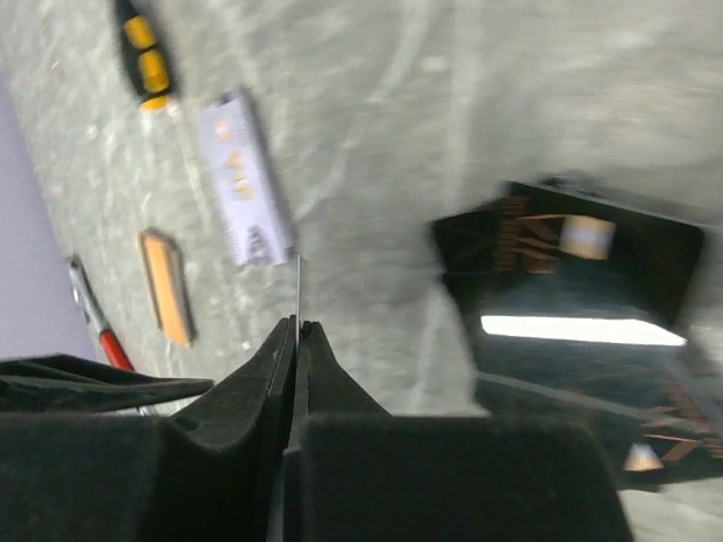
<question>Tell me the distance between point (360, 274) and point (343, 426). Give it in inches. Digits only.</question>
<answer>7.7</answer>
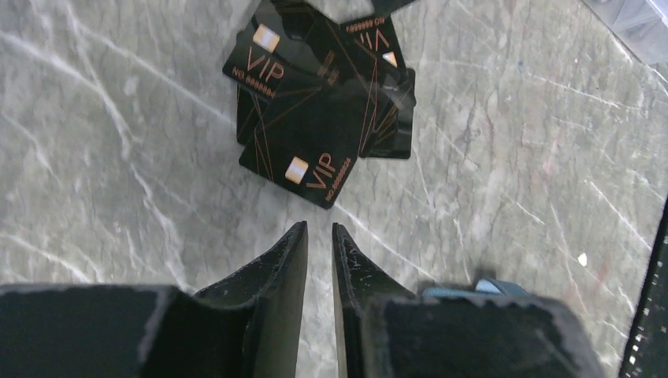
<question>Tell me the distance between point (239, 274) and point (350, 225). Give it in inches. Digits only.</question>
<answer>4.5</answer>
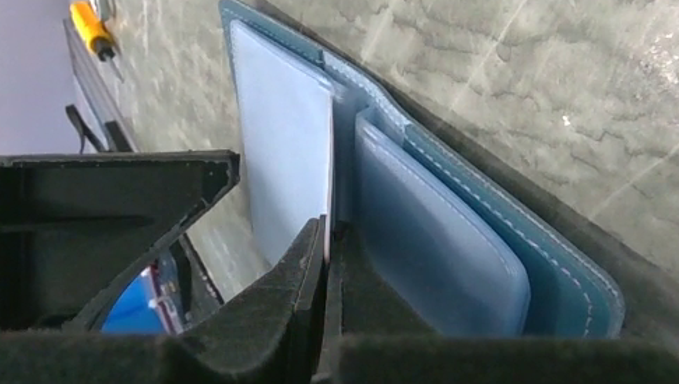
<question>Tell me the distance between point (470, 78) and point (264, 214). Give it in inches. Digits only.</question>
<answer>4.8</answer>
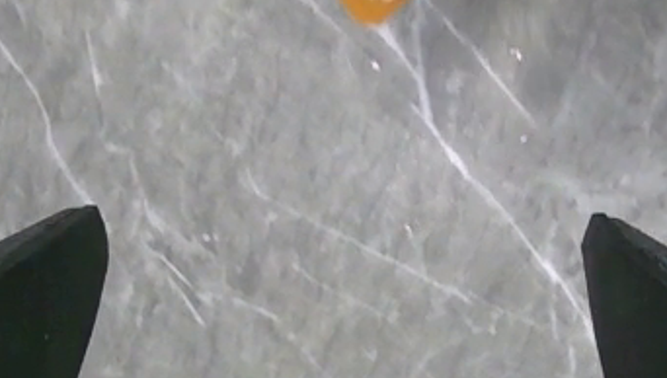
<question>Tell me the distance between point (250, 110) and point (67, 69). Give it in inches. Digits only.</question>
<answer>3.1</answer>
